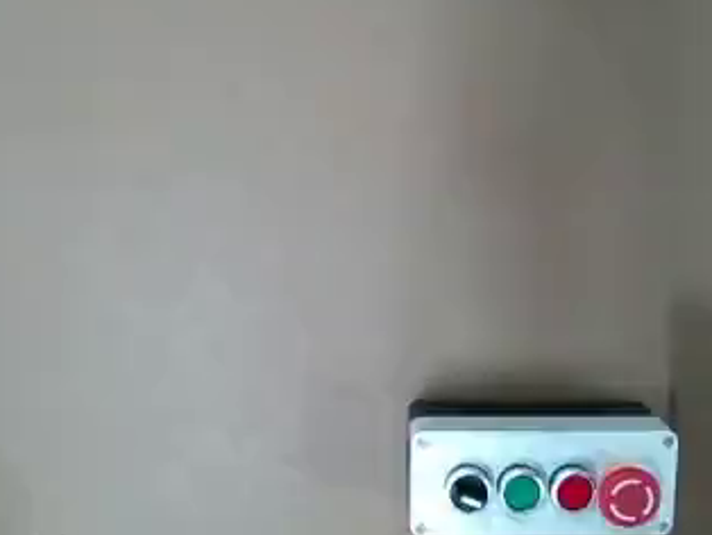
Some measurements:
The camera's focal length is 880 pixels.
The width across the red button at x=631, y=490 works out to 3.7 cm.
Seen from the camera, the white control box at x=490, y=477 lies at a depth of 55.7 cm.
The red button at x=631, y=490 has a depth from the camera of 54.6 cm.
Straight-line distance, the red button at x=631, y=490 to the white control box at x=490, y=477: 8.7 cm.
